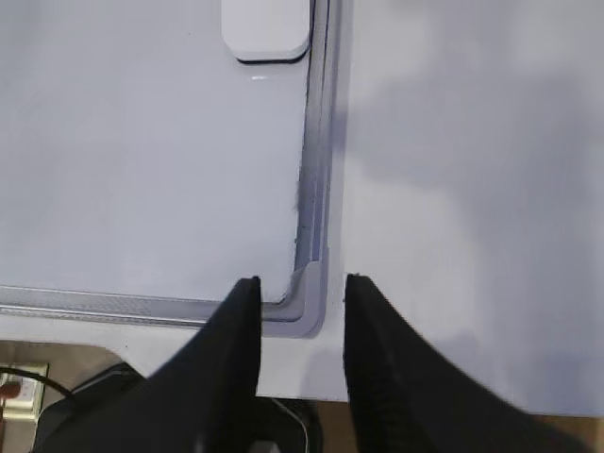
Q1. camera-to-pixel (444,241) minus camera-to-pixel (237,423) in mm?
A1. 227 mm.

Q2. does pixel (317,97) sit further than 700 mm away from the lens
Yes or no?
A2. No.

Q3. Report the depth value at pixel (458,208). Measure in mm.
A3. 318 mm.

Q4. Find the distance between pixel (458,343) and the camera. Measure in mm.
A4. 296 mm.

